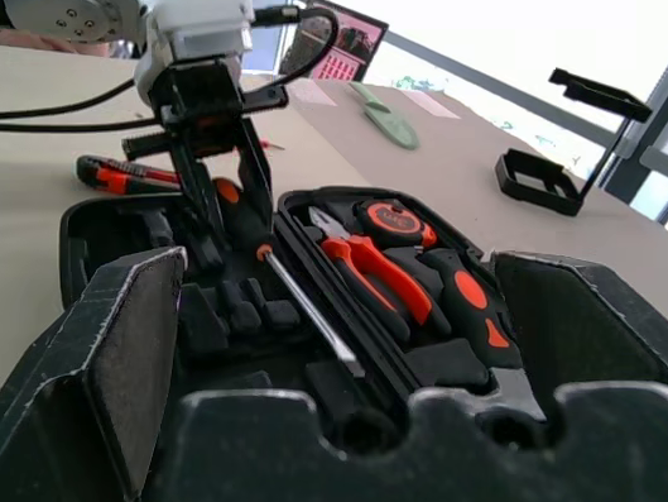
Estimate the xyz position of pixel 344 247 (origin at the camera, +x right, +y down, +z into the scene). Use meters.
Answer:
(0.006, -0.003, 0.339)

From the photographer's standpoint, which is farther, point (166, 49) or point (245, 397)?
point (166, 49)

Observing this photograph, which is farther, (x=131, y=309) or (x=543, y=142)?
(x=543, y=142)

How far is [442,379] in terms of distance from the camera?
27.5 cm

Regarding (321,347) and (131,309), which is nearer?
(131,309)

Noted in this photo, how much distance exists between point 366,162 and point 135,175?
0.289m

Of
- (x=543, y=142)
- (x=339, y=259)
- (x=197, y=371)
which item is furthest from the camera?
(x=543, y=142)

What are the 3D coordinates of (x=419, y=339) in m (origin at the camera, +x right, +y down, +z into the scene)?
(0.052, 0.053, 0.307)

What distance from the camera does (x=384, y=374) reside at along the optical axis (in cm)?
26.2

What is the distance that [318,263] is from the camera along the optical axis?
319 millimetres

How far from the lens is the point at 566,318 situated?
7.9 cm

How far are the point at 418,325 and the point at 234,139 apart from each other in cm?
16.5

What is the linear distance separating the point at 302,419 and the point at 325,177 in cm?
48.2

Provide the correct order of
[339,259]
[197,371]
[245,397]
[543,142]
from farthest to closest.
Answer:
1. [543,142]
2. [339,259]
3. [197,371]
4. [245,397]

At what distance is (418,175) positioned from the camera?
59.9 centimetres

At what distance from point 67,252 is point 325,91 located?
61.2 centimetres

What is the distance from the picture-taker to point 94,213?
0.997ft

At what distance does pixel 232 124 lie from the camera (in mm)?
304

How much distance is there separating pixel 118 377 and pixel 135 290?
0.045 ft

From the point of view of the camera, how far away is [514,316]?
0.096m

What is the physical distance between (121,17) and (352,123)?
43.0 cm

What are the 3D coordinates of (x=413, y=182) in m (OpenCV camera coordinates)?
(0.090, -0.078, 0.578)

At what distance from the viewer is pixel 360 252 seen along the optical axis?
35.1 cm
